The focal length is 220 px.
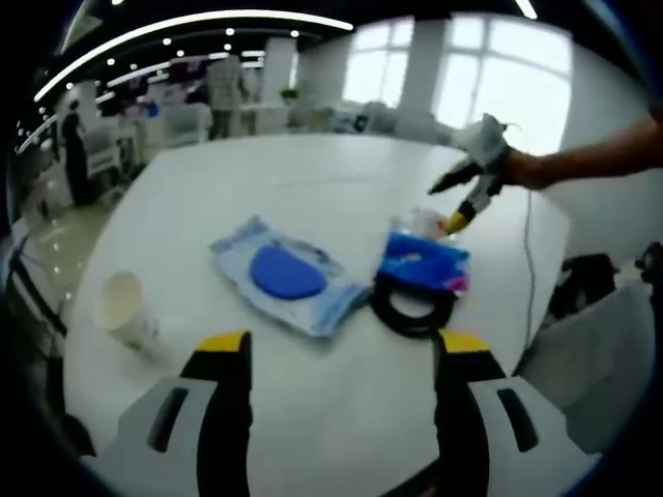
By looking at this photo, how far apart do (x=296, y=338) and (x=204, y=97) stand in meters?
2.626

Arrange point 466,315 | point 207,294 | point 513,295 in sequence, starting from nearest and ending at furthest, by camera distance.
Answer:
point 207,294 < point 466,315 < point 513,295

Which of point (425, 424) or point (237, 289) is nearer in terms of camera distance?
point (425, 424)

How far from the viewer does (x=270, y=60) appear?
3.688 metres

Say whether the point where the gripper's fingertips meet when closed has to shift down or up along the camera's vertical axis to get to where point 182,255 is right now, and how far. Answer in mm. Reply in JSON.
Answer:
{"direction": "up", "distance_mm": 34}

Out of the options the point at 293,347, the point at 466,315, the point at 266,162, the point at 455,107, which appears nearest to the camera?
the point at 293,347

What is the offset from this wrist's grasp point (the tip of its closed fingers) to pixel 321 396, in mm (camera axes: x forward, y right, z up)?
(42, -14, -88)

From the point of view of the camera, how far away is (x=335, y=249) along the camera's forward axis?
0.334m

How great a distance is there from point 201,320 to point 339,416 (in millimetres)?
176

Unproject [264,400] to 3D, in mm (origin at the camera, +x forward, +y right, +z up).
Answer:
(153, -68, -140)

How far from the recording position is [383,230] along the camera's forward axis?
398 mm

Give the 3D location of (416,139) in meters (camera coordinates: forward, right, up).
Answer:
(1.456, 0.577, 0.790)

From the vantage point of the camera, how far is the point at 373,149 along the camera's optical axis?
3.040 ft

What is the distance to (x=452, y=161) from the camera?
1.137 meters

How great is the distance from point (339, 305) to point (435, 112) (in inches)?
118.01

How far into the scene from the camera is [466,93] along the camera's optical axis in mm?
1840

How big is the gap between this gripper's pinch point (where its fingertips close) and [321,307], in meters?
0.112

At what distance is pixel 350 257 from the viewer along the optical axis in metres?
0.326

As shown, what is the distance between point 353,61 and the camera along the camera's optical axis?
10.467 feet

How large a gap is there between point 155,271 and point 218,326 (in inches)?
5.76

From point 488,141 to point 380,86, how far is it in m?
3.721

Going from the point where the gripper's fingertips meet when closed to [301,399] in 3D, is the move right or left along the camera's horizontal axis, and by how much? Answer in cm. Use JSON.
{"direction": "left", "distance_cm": 3.2}

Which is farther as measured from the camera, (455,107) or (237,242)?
(455,107)

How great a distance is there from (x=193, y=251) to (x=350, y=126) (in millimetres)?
2771

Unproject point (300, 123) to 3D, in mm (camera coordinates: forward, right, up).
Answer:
(2175, -438, 1344)

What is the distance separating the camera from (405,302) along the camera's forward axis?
10.53 inches

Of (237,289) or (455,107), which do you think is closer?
(237,289)
